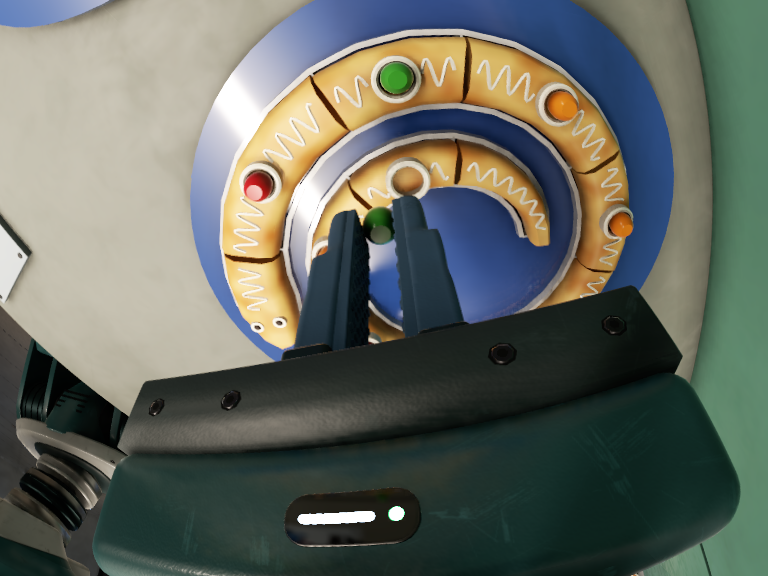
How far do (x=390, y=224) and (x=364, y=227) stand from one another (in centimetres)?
1.0

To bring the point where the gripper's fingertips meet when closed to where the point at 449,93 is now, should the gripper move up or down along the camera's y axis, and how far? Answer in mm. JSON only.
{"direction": "up", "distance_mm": 64}

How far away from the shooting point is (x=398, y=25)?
0.15 m

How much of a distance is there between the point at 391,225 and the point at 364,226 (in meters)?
0.01

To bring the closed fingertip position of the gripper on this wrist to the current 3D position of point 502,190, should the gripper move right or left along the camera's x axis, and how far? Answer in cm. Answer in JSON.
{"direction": "right", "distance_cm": 6.4}

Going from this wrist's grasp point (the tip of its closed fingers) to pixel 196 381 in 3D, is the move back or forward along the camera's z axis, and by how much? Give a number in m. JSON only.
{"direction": "back", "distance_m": 0.078}

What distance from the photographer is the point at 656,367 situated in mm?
48

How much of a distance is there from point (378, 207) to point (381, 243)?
0.01 meters

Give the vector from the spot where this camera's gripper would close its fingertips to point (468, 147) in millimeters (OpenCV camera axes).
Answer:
(44, -45, 28)

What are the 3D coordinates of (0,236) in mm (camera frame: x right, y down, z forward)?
(-340, -46, 209)

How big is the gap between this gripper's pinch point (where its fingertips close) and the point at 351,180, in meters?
0.05

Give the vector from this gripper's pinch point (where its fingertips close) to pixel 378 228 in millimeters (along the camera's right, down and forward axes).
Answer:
(-1, 3, -7)

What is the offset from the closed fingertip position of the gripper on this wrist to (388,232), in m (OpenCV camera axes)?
(0.003, 0.004, -0.006)

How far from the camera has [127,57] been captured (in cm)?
15.4

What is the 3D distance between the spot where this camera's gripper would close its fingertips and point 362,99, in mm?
61

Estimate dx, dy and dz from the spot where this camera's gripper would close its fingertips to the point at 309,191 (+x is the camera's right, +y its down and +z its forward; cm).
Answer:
(-4.1, -2.9, 5.7)

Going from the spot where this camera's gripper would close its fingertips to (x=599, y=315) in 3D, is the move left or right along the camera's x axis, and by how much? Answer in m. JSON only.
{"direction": "right", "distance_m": 0.039}

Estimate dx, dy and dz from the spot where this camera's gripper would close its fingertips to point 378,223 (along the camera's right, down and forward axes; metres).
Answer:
(-0.001, 0.001, -0.008)

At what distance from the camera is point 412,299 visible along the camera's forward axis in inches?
3.76

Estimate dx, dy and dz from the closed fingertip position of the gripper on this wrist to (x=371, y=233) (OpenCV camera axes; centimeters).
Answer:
(-0.3, 0.5, -0.6)
